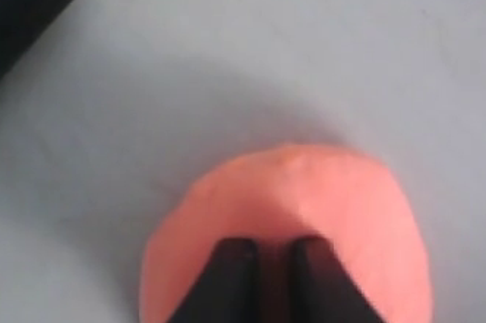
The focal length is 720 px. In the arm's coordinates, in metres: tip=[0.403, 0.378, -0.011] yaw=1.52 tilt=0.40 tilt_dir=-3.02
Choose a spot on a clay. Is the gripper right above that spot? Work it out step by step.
Clay: pixel (278, 195)
Spot straight below the gripper: (277, 295)
Error right in the picture: about 0.000 m
Error up in the picture: about 0.017 m
Picture right, in the arm's axes = (cos(yaw), sin(yaw)) = (cos(1.52), sin(1.52)) = (0.051, 0.999)
Picture up, in the arm's axes = (-sin(yaw), cos(yaw)) = (-0.999, 0.051)
Move = error right * picture right + error up * picture up = 0.000 * (0.051, 0.999) + 0.017 * (-0.999, 0.051) = (-0.017, 0.001) m
New position = tip + move = (0.403, 0.378) + (-0.017, 0.001) = (0.386, 0.379) m
Distance to move = sqrt((-0.017)^2 + 0.001^2) = 0.017 m
Lined up (within 0.02 m)? 0.017 < 0.02, so yes
